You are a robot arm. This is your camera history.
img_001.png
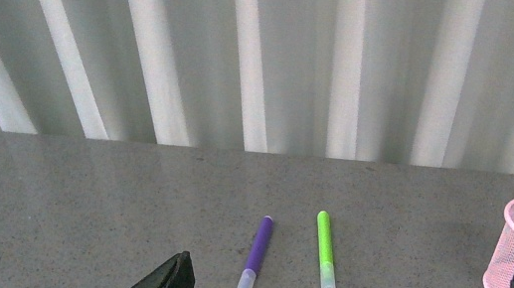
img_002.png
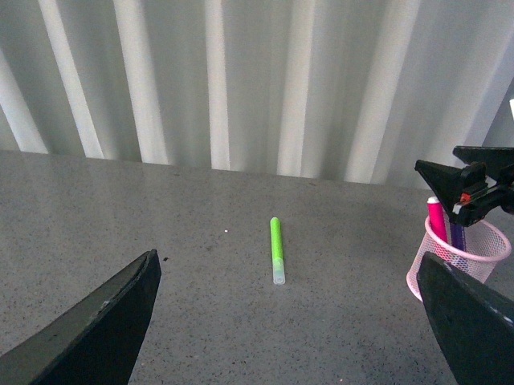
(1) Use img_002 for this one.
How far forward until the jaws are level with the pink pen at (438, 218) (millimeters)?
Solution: Looks like 233 mm.
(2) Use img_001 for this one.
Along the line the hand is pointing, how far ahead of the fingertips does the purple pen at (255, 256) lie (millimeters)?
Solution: Roughly 275 mm ahead of the tips.
